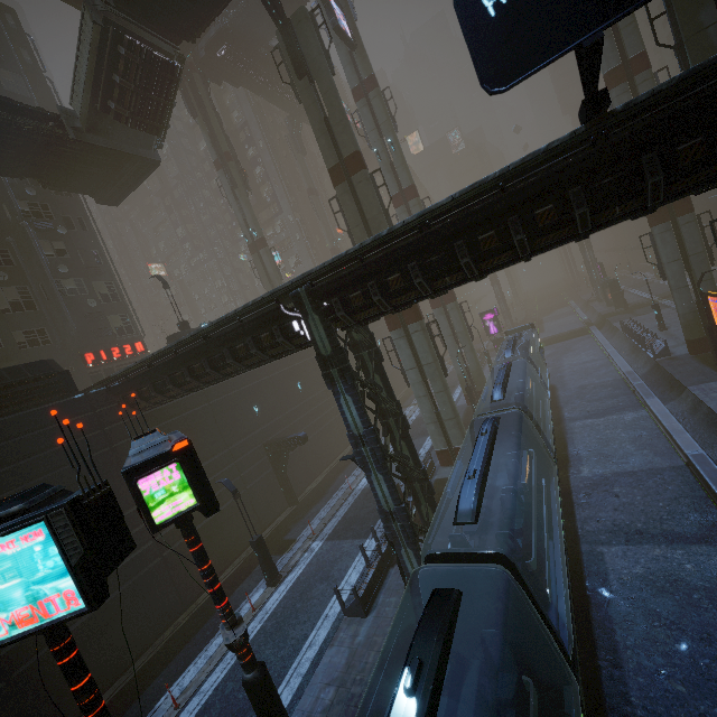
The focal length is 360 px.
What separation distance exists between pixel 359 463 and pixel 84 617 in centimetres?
1343

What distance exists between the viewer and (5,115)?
18.3 metres

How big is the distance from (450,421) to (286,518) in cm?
1271

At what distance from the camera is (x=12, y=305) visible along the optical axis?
25000mm

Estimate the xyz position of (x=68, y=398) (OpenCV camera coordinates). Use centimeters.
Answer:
(-1334, 183, 1652)

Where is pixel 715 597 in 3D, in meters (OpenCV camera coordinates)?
(10.47, 7.02, 10.52)

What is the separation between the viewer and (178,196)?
65.2 m

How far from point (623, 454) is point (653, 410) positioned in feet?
12.6

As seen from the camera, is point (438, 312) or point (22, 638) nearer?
point (22, 638)

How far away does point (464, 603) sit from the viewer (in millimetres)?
7578

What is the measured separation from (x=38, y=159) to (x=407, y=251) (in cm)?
2491

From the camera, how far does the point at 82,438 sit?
16453 millimetres

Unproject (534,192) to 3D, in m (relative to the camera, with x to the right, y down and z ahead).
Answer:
(4.03, -3.80, 8.18)

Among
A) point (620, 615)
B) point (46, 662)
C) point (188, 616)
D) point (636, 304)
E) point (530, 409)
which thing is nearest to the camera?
point (620, 615)

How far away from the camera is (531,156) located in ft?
24.2

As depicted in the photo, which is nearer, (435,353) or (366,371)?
(366,371)

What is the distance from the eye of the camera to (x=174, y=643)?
1600 cm

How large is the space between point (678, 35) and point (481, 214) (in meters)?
13.7

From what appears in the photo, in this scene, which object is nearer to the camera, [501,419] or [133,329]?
[501,419]

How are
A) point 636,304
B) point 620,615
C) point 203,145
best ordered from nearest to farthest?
1. point 620,615
2. point 636,304
3. point 203,145

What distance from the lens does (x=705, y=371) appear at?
2156cm

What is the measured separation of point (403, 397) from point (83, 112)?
37.1 meters

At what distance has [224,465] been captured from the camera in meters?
22.2
